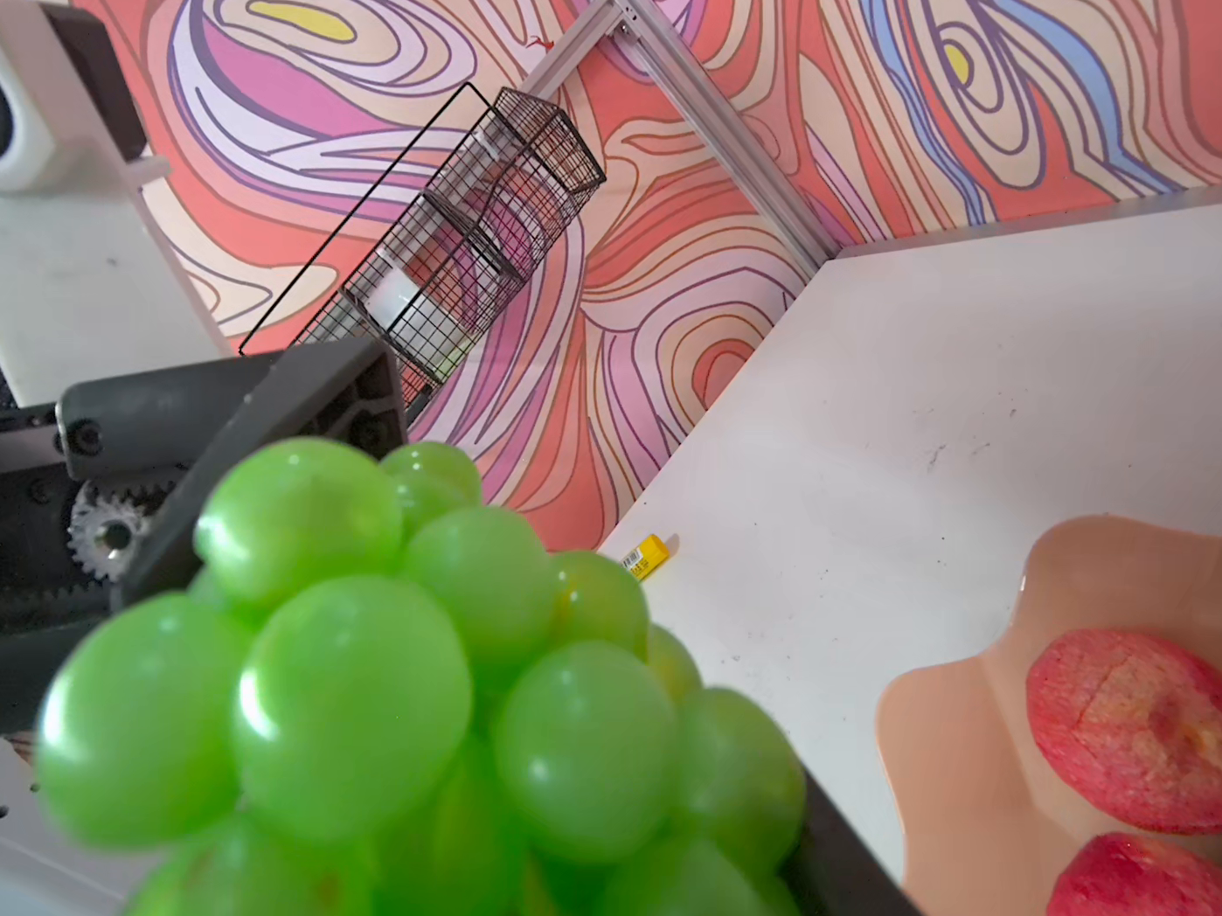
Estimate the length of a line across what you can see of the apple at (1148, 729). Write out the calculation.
True span: about 5.4 cm
Endpoints: (1096, 807), (1198, 657)
Span in pixels = sqrt((1198 - 1096)^2 + (807 - 657)^2) = 181 px
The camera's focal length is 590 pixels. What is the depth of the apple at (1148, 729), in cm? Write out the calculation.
Depth = focal length * true span / span in pixels = 590 * 5.4 / 181 = 17.6 cm
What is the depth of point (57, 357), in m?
0.14
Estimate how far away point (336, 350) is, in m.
0.12
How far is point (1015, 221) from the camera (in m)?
0.51
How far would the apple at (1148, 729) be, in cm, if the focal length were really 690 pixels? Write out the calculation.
Depth = focal length * true span / span in pixels = 690 * 5.4 / 181 = 20.6 cm
